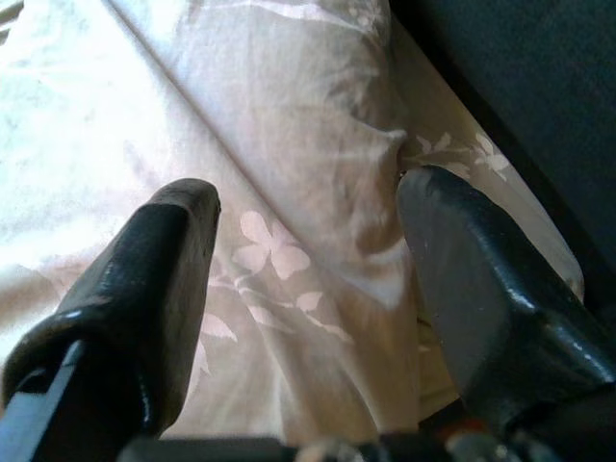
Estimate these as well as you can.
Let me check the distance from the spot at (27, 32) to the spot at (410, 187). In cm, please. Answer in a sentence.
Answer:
The distance separating the spot at (27, 32) and the spot at (410, 187) is roughly 36.8 centimeters.
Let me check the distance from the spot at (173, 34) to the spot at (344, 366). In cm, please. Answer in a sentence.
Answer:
The distance separating the spot at (173, 34) and the spot at (344, 366) is roughly 26.3 centimeters.
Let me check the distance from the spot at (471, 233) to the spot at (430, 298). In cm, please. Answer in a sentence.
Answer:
The distance separating the spot at (471, 233) and the spot at (430, 298) is roughly 2.4 centimeters.
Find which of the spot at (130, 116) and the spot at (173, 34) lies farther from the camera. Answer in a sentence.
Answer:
For the spot at (130, 116) versus the spot at (173, 34), the deeper object is the spot at (173, 34).
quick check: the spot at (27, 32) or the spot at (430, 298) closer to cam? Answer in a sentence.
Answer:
Of the spot at (27, 32) and the spot at (430, 298), the shallower in depth is the spot at (430, 298).
